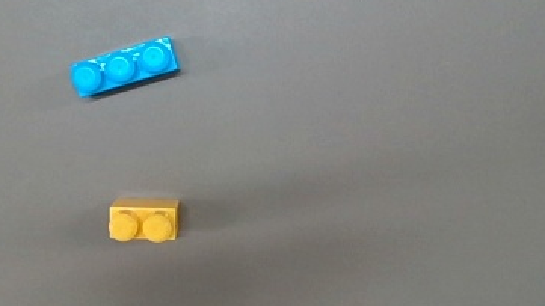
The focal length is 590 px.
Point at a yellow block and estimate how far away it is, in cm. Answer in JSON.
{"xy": [148, 220], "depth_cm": 54.2}
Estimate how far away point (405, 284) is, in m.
0.590
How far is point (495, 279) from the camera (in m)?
0.587
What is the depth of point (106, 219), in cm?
58.8
